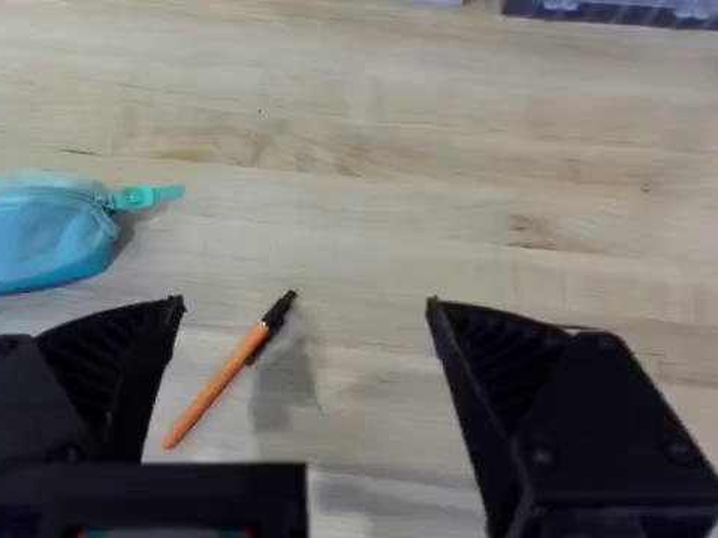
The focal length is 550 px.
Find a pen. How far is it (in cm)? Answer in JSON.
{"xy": [271, 322], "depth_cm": 40.7}
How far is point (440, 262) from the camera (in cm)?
42.1
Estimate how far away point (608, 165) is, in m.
0.43
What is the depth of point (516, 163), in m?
0.44
